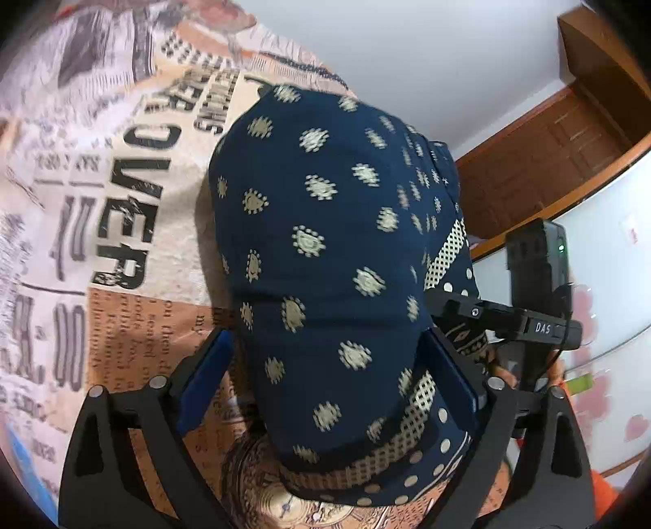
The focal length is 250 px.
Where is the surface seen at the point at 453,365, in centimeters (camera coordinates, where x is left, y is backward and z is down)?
(-4.9, -8.2, 4.0)

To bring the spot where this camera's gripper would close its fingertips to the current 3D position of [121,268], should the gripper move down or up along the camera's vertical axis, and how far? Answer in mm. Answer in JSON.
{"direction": "up", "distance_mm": 31}

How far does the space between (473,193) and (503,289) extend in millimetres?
1010

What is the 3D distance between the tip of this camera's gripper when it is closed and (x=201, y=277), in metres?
0.08

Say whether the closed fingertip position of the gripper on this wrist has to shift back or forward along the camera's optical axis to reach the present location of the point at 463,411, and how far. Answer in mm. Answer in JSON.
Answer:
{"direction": "back", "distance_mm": 62}

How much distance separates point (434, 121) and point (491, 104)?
54.4 centimetres

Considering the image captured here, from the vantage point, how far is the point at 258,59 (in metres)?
0.29

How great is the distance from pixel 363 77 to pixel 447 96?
0.64 metres

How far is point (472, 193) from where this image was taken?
5.615 feet

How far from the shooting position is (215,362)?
0.09 meters

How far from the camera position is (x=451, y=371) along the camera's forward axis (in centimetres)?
8.1

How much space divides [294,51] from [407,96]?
50.81 inches

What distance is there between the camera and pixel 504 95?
1223 millimetres

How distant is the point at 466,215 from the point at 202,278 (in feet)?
6.68

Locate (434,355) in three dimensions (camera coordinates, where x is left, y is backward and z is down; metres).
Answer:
(-0.046, -0.095, 0.040)

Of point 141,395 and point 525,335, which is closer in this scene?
point 141,395

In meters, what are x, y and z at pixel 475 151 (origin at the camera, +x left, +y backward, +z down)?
(-1.256, -1.691, -0.931)

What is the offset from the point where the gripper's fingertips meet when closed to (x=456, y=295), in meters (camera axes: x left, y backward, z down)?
(-0.089, -0.023, -0.012)

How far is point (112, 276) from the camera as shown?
10.7 centimetres

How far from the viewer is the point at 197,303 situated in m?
0.14

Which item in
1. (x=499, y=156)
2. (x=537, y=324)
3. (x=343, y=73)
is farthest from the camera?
(x=499, y=156)

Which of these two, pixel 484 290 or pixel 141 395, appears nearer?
pixel 141 395

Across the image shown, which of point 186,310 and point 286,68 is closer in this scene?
point 186,310

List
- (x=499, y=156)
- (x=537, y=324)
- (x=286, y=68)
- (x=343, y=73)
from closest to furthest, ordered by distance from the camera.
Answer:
(x=537, y=324) < (x=286, y=68) < (x=343, y=73) < (x=499, y=156)

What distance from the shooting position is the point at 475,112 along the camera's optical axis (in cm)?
141.1

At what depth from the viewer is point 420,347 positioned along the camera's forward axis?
4.04 inches

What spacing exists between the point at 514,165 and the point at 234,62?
2.03 metres
